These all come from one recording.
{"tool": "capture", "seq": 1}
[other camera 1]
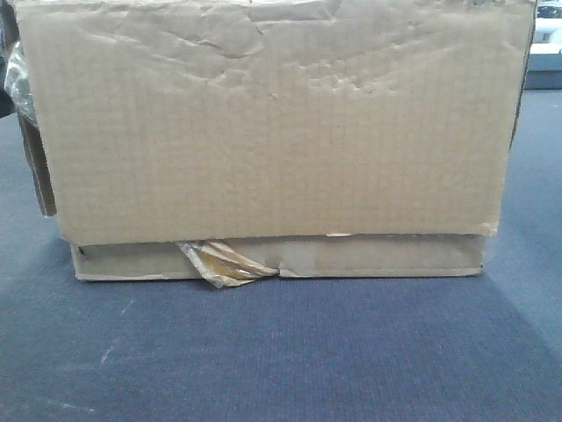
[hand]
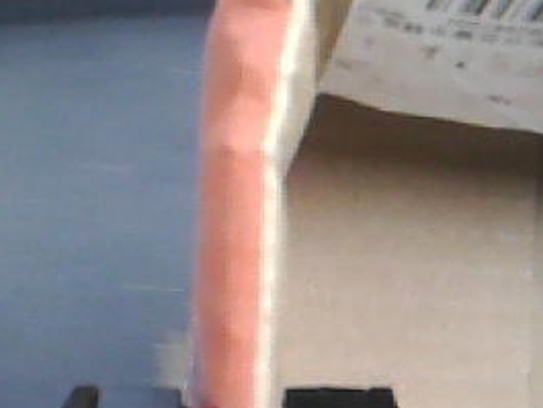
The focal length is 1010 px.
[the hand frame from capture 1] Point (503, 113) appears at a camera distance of 19.0 cm.
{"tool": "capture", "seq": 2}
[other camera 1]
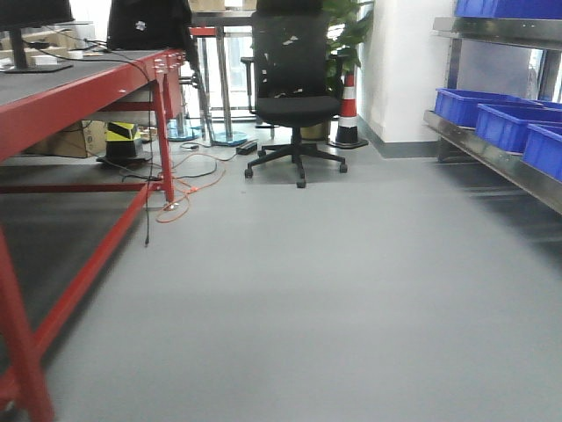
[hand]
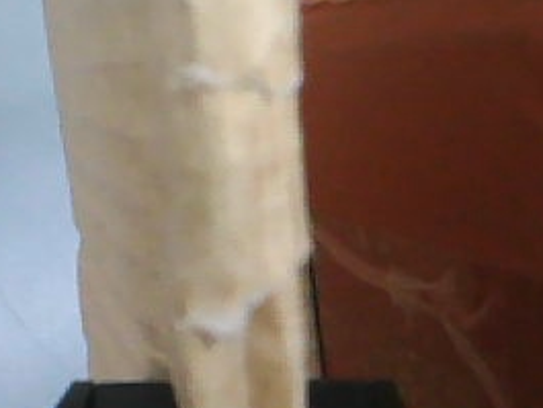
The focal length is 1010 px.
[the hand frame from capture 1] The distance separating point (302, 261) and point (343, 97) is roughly 4.0 cm.
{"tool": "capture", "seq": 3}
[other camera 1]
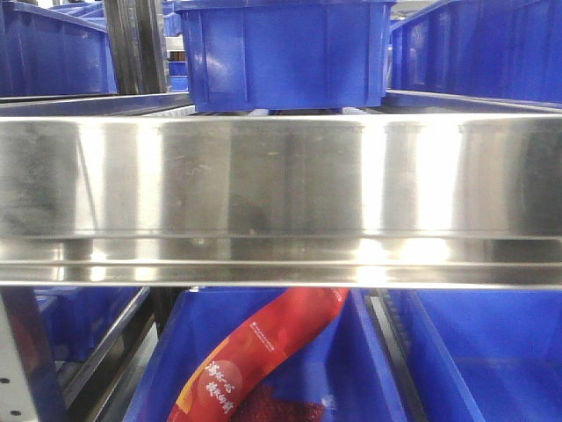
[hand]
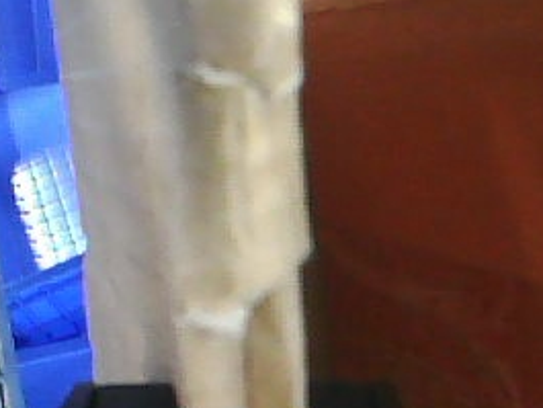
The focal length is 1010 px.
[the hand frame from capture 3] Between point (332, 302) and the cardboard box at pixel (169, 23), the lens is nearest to the cardboard box at pixel (169, 23).
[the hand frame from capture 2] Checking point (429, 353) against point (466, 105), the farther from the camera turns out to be point (429, 353).
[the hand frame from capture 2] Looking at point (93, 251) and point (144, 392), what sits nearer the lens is point (144, 392).
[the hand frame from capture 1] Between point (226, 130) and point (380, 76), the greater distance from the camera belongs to point (380, 76).
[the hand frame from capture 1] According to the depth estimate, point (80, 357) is 60.4 cm from the camera.
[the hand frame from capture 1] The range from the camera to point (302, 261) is 22.1 cm.
